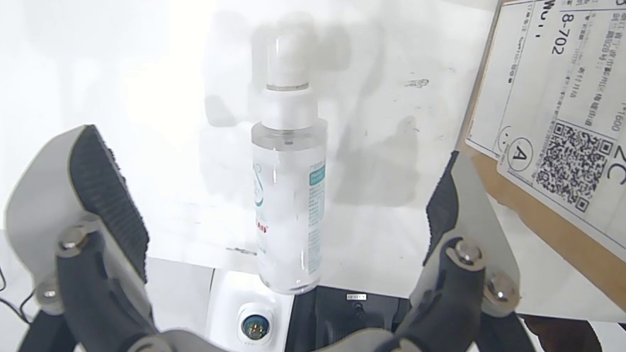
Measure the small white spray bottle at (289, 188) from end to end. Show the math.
True span ≈ 14.5 cm
Opposite edges: (289, 30), (289, 292)
Apparent span = 292 − 30 = 262 px
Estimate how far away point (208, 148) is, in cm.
20.1
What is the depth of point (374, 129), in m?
0.20
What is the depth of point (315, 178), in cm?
17.3
